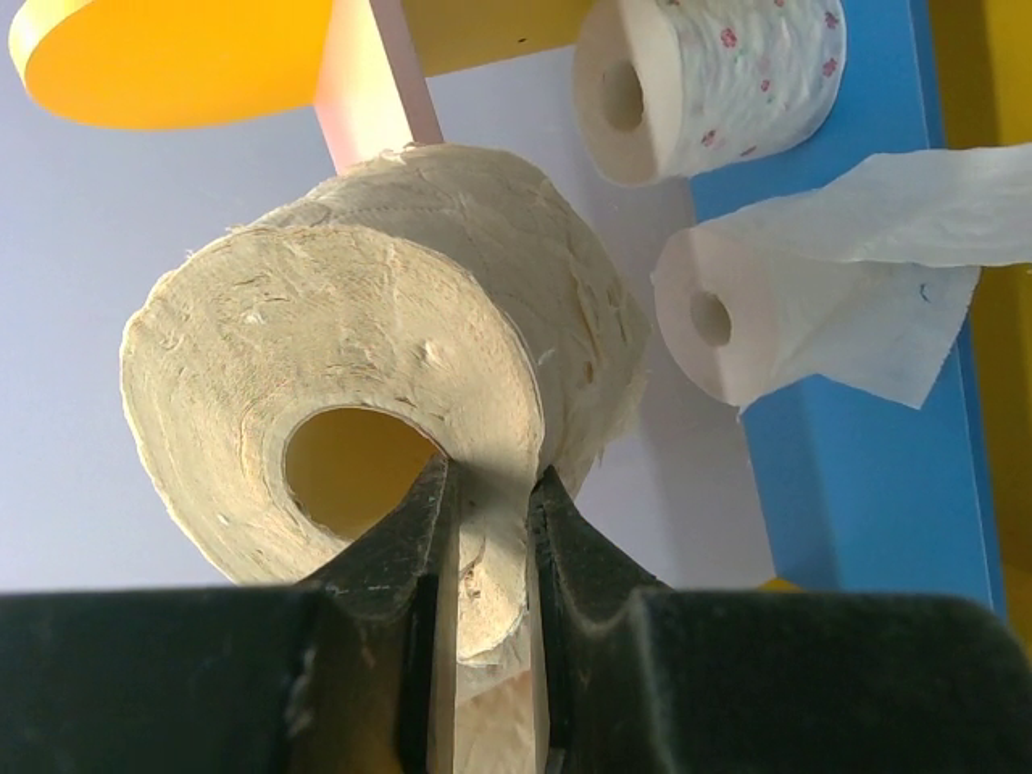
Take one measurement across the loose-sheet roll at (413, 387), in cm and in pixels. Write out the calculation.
Actual span ≈ 9.5 cm
Edges: (180, 268), (583, 474)
Span in the image = √((583 - 180)² + (474 - 268)²) = 453 px
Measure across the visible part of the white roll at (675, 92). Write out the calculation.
Actual span ≈ 14.8 cm
Edges: (574, 92), (836, 92)
Span in the image = 836 - 574 = 262 px
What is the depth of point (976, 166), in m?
0.303
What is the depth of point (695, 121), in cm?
32.2
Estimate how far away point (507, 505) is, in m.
0.110
